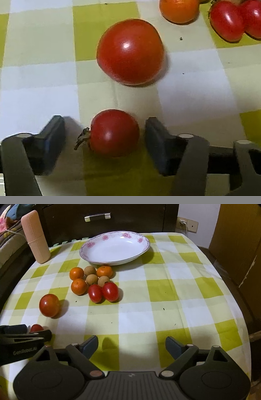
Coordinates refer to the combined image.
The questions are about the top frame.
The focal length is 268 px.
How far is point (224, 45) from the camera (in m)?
0.20
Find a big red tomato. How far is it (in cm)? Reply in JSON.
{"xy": [131, 52], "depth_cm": 15.4}
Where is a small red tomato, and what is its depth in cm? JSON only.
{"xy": [114, 132], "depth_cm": 14.0}
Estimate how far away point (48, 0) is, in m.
0.22
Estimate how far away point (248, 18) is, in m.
0.19
